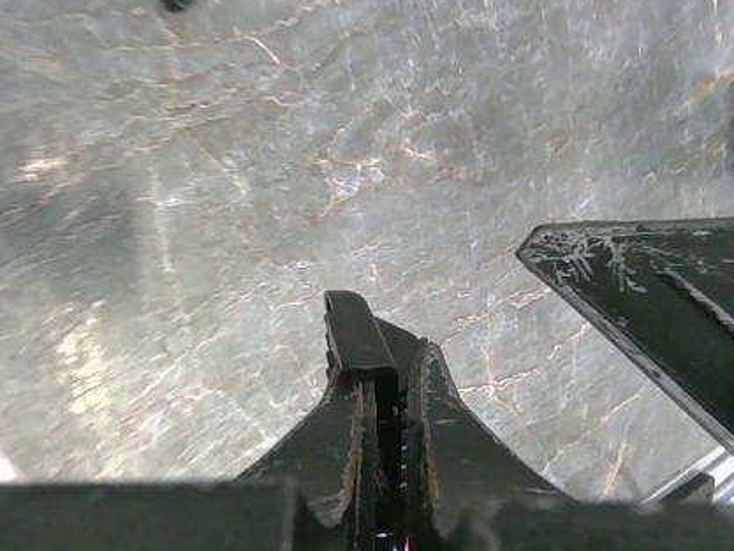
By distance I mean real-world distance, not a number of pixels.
<question>How long would a straight line from point <196, 192> to point <599, 74> be? Roughly is fine.</question>
<answer>Close to 0.21m.</answer>
<question>What is the distance between the camera and point <395, 416>? Roughly is fine.</question>
<answer>0.10m, roughly.</answer>
<question>Out of point <599, 74> and point <27, 146>, which one is the farther away?</question>
<answer>Point <599, 74> is deeper.</answer>
<question>Depth order question: does point <196, 192> come after point <388, 48> going away from the camera?</question>
<answer>Nope.</answer>
<question>Is it more than 0.1m from the camera to point <449, 275>?</question>
<answer>Yep.</answer>
<question>Point <139, 227> — depth? Roughly is fine.</question>
<answer>0.21m or so.</answer>
<question>How far do you reckon point <449, 275> is from point <388, 48>? Roughly is fine.</question>
<answer>~0.10m</answer>
